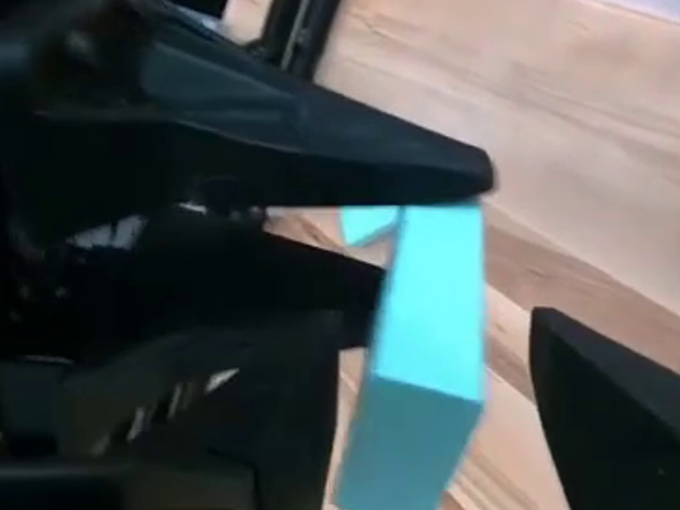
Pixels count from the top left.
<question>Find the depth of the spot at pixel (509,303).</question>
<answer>365 millimetres.</answer>
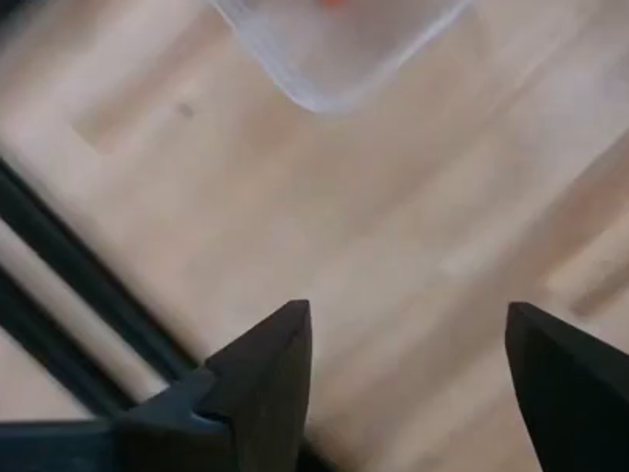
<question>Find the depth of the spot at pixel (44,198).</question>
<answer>369 millimetres.</answer>
